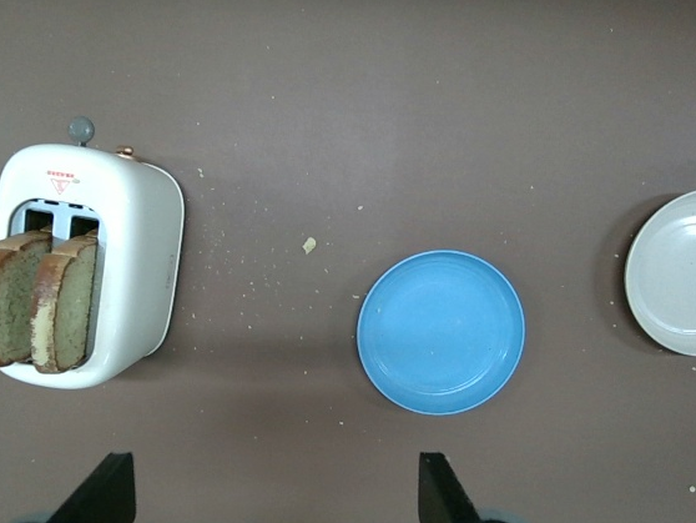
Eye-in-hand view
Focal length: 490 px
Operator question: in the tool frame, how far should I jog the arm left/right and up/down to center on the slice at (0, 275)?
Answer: 226 millimetres left; 48 millimetres up
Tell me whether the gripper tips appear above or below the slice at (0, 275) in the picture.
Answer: below
